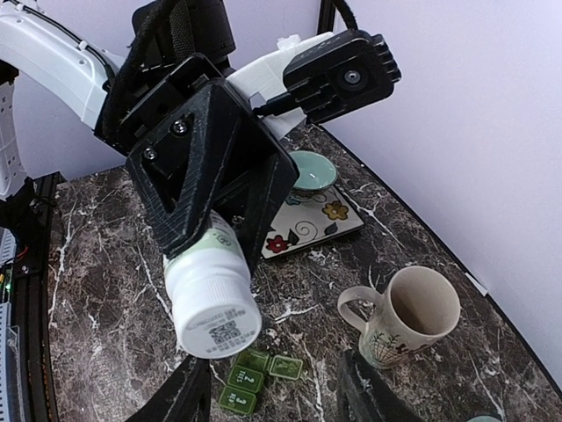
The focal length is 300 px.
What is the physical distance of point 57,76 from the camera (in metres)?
0.207

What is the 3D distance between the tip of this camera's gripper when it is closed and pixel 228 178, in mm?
105

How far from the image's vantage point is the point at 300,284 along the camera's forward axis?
45.9 centimetres

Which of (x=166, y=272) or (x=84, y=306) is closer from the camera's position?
(x=166, y=272)

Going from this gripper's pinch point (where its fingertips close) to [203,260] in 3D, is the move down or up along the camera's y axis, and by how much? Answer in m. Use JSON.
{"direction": "up", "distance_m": 0.037}

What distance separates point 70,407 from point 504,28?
0.833 m

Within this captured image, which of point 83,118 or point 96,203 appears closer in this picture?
point 83,118

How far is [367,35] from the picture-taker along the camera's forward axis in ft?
0.378

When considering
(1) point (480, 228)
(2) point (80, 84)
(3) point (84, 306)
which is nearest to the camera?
(2) point (80, 84)

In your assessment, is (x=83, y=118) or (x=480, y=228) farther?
(x=480, y=228)

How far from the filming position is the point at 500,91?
36.1cm

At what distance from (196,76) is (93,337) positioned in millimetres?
397

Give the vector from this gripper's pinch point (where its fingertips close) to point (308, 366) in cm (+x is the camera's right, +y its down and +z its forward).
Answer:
(4.8, 15.4, 27.1)

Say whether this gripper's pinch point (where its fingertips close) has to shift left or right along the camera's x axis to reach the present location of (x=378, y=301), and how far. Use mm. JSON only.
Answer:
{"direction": "right", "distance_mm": 115}

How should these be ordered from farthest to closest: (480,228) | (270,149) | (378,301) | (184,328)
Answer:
(480,228) > (378,301) > (270,149) > (184,328)

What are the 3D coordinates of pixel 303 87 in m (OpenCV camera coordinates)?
(0.015, -0.060, 0.137)

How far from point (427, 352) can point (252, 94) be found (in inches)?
16.75

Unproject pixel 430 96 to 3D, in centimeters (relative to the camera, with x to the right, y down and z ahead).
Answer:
(30.4, -22.2, 49.6)

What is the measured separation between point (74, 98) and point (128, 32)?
0.415 meters

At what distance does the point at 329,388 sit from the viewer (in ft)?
1.125

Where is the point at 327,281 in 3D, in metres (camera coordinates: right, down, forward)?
(0.087, 0.111, 0.464)

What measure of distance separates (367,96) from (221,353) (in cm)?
12.8

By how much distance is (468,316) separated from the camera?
0.419 meters

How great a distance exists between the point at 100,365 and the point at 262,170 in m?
0.374

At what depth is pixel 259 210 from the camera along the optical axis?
5.27 inches

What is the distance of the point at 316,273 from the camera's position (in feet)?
1.554

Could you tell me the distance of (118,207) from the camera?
54.8cm
